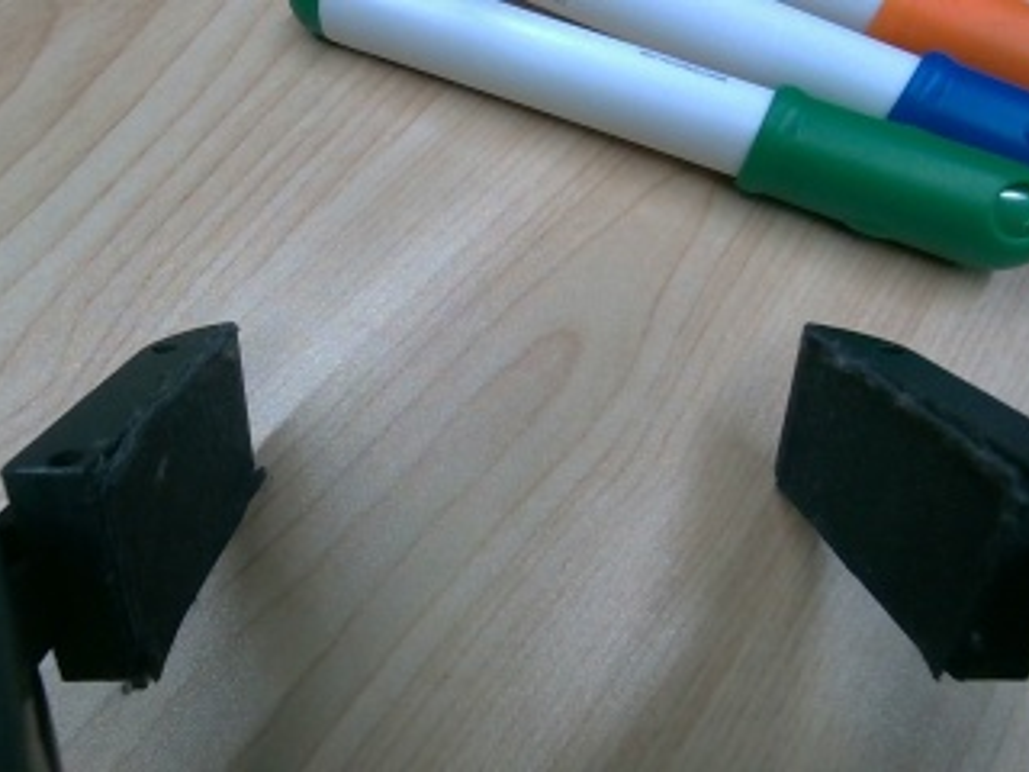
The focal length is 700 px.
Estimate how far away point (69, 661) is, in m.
0.060
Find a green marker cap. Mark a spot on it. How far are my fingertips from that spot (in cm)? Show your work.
Where the fingertips would meet: pixel (528, 398), depth ≈ 11.2 cm
Green marker cap: pixel (927, 194), depth ≈ 10.7 cm
Ahead = object depth − fingertip depth = 10.7 − 11.2 = -0.5 cm
Right of the fingertips ≈ 6.1 cm
Down from the fingertips ≈ -3.2 cm
Straight-line distance = √(ahead² + right² + down²) = √((-0.5)² + 6.1² + (-3.2)²) = 6.9 cm
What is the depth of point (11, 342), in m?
0.110
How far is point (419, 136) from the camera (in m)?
0.128
